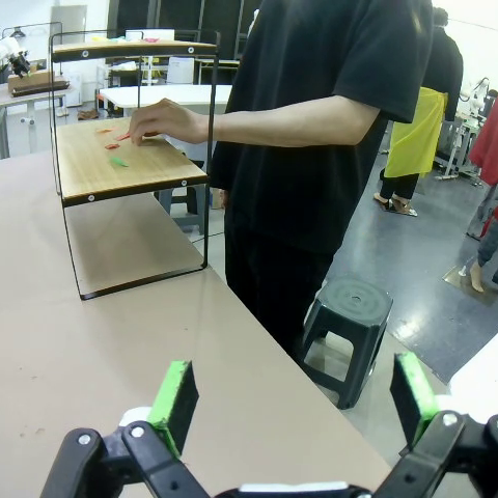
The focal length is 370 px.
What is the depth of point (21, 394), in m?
0.341
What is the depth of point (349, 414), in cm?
137.8
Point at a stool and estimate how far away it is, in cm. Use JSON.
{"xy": [352, 310], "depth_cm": 125.8}
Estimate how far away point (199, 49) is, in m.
0.402
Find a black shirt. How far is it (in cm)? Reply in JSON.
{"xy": [360, 51], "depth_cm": 48.9}
